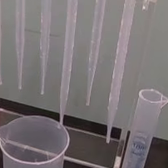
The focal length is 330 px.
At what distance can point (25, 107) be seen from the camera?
406mm

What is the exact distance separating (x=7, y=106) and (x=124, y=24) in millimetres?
201

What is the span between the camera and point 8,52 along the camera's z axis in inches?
27.30

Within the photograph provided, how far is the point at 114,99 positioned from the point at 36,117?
73 millimetres

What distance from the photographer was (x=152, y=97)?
0.717 feet

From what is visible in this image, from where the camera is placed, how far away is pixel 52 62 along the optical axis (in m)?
0.66

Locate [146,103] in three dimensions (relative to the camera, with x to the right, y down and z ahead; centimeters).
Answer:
(4.1, 1.3, 21.6)

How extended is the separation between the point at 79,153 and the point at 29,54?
0.37 m

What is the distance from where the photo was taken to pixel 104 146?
354 millimetres

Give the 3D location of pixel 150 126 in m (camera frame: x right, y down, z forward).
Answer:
(0.045, 0.029, 0.227)

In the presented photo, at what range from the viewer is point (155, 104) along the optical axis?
0.22 m

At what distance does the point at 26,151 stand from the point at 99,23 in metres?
0.13

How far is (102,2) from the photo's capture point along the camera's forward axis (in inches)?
10.48

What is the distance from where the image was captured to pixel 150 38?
1.944 feet

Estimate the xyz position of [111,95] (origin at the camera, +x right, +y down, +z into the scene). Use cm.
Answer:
(2.5, 1.1, 30.2)

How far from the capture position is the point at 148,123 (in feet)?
0.74
